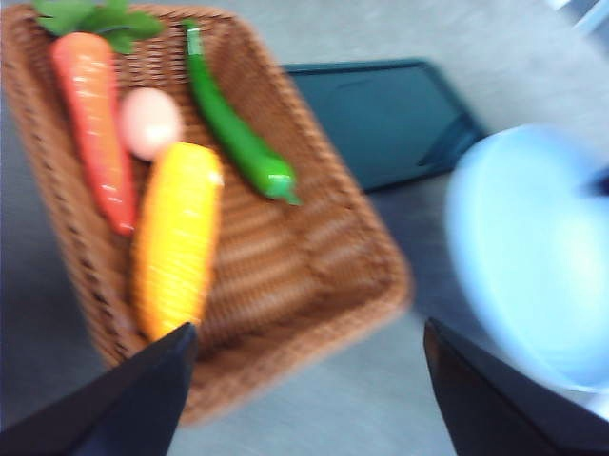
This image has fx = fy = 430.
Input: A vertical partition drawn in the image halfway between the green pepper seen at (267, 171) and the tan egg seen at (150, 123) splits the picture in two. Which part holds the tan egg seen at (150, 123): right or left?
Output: left
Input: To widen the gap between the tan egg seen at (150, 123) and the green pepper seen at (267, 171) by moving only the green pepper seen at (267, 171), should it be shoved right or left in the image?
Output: right
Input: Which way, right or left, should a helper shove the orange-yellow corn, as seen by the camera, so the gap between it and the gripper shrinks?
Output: right
